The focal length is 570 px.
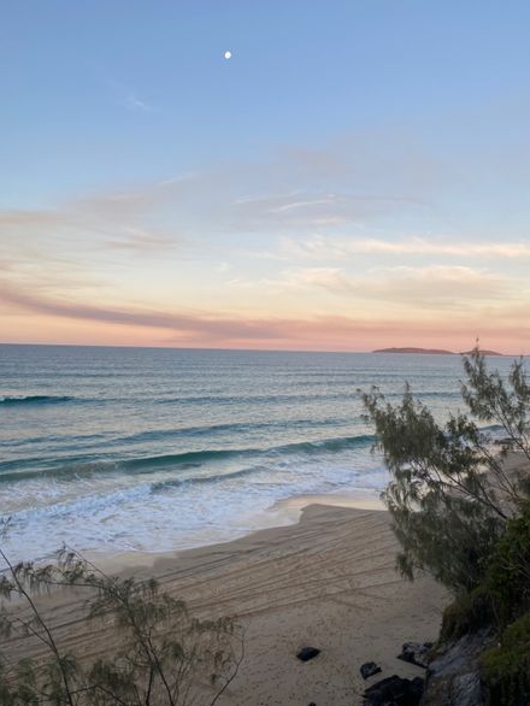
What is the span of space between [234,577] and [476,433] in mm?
6929

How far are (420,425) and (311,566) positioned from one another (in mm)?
6041

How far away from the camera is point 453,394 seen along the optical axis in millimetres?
69444

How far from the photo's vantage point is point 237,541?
17242mm

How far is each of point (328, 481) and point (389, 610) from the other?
1396cm

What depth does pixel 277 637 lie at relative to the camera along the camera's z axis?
36.0 ft

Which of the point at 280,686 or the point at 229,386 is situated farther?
the point at 229,386

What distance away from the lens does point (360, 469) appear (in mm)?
28632

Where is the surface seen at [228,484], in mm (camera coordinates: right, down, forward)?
(-1579, 5689, 24648)

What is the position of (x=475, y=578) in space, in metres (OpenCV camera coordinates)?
(3.40, 3.66, 9.27)

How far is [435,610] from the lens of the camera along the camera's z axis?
11835 mm

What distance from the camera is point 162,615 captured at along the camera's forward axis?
662 cm

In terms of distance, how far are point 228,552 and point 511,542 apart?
10.3 m

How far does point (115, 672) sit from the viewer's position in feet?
20.9

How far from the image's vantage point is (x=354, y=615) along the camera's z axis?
39.2 feet

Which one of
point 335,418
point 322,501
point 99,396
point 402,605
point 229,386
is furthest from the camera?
point 229,386

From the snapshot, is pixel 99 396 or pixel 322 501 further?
pixel 99 396

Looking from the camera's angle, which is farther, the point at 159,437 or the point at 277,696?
the point at 159,437

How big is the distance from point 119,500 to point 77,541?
444 centimetres

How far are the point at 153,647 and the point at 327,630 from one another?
216 inches

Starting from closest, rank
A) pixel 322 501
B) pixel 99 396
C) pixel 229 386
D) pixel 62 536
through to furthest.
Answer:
1. pixel 62 536
2. pixel 322 501
3. pixel 99 396
4. pixel 229 386

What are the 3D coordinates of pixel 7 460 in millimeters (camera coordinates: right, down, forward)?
(-12293, 5176, 27413)

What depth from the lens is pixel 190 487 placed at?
23.9m
